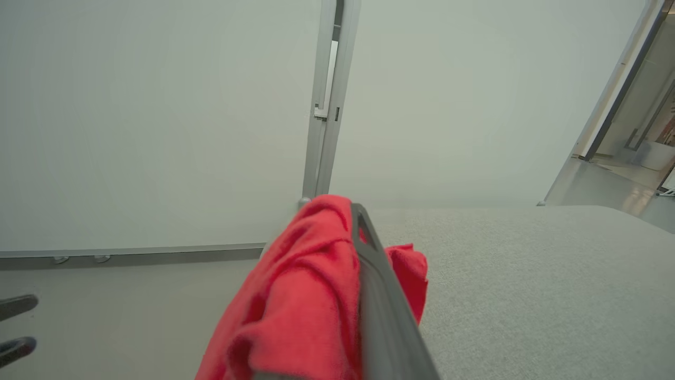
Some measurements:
Question: between the surface at 131,191 and the surface at 498,169 which is further from camera
Answer: the surface at 498,169

Question: Find the real distance, not the image one, between the surface at 105,227 and the surface at 88,96. [cm]
Answer: 32.7 cm

Question: Are the camera and the surface at 308,112 more than 80 cm apart?
Answer: no

Question: i need the depth for the surface at 88,96
[cm]
Answer: 51.1 cm

Question: Tell me the distance between the camera and the surface at 128,362. [cm]
Answer: 51.5 cm

